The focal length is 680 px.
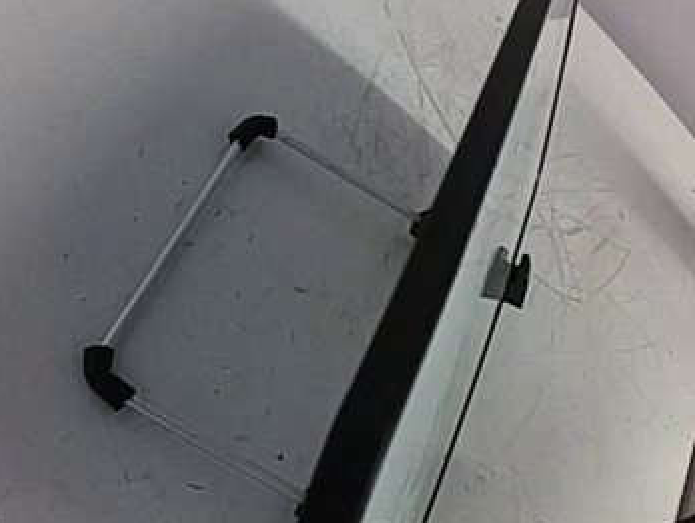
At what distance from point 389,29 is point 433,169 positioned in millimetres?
110

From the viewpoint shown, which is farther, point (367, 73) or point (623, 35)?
point (623, 35)

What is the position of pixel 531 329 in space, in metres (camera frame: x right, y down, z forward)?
(0.105, 0.039, 0.379)

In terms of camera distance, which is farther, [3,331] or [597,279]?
[597,279]

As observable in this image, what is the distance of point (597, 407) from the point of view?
38.2 centimetres

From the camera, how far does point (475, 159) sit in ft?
0.302

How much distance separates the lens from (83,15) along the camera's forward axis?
311 mm

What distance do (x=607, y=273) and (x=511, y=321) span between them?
115 millimetres

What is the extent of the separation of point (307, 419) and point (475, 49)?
315mm

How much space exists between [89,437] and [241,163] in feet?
0.493

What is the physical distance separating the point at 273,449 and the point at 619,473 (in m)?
0.222

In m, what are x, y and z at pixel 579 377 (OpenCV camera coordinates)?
(0.138, 0.068, 0.384)

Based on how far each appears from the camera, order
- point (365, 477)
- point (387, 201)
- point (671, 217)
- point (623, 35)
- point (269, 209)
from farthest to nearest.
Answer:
point (623, 35) > point (671, 217) > point (387, 201) > point (269, 209) > point (365, 477)

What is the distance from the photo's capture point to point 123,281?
0.266m

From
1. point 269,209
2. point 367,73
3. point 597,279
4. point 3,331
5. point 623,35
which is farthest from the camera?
point 623,35

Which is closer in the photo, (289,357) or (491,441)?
(289,357)

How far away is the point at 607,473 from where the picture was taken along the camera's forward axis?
1.194ft

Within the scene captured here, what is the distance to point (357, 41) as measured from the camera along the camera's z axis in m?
0.410

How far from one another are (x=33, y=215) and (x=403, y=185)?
19.8 cm

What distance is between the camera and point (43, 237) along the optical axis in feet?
0.839

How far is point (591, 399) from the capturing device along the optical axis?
1.252 ft

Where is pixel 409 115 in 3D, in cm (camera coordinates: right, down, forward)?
(3.7, -8.8, 40.3)

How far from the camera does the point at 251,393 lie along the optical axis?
0.275m
